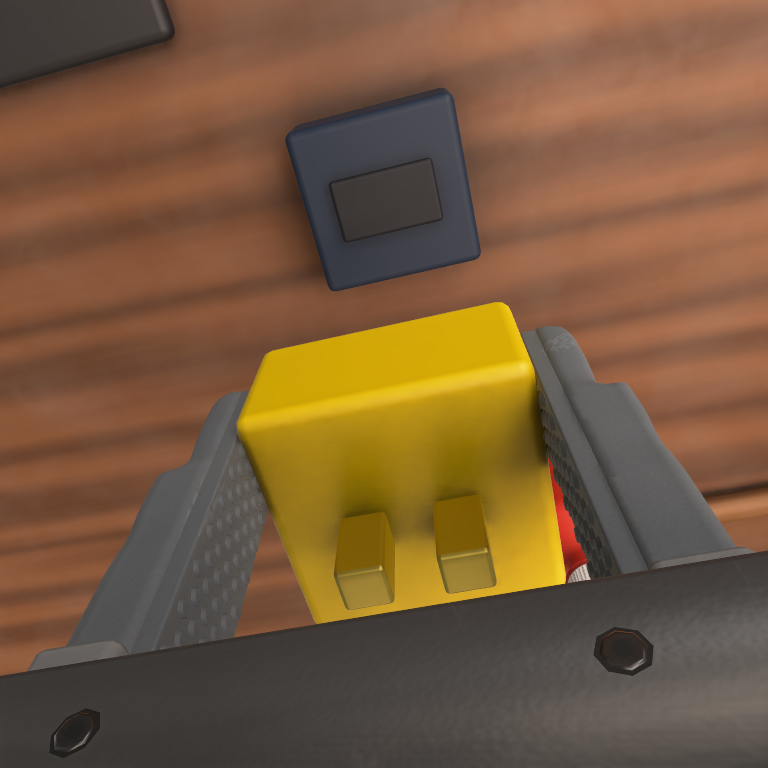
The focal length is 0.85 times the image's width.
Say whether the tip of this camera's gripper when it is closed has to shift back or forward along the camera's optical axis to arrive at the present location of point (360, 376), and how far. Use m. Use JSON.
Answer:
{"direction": "back", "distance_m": 0.019}

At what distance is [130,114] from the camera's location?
33.3cm

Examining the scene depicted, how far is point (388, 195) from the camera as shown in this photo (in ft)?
1.023

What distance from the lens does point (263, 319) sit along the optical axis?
0.384 m

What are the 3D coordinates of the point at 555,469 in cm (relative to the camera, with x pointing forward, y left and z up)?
(12.5, -3.3, -1.6)

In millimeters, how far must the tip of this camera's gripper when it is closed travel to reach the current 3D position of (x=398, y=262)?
190

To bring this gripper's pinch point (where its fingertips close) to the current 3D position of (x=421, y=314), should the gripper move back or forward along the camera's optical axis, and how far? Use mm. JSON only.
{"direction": "forward", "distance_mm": 229}

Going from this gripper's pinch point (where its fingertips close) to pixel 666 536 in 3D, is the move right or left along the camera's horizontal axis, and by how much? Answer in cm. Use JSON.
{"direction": "right", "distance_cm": 3.3}

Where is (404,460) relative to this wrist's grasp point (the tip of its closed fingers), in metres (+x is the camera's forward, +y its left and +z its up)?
(-0.020, -0.002, -0.012)

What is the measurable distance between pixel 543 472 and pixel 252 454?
5.9cm

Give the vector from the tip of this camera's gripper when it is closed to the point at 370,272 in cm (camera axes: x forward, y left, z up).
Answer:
(18.1, 0.9, 5.9)

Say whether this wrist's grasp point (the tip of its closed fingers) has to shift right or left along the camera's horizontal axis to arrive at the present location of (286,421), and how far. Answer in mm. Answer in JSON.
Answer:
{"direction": "left", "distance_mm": 21}

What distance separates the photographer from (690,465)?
42.8 centimetres

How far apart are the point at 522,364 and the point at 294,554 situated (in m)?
0.065

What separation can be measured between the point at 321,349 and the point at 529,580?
0.070 meters

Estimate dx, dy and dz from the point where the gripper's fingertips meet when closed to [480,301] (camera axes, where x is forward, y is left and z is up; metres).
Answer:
(0.225, -0.053, 0.050)

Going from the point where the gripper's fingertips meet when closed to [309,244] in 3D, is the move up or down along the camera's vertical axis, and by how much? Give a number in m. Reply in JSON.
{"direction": "up", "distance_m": 0.080}

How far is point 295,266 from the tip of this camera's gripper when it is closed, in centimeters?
23.3

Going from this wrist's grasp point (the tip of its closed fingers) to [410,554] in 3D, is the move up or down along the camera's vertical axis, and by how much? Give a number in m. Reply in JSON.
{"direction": "down", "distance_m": 0.034}

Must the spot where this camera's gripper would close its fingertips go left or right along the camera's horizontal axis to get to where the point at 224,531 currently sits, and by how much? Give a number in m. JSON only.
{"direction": "left", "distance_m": 0.030}
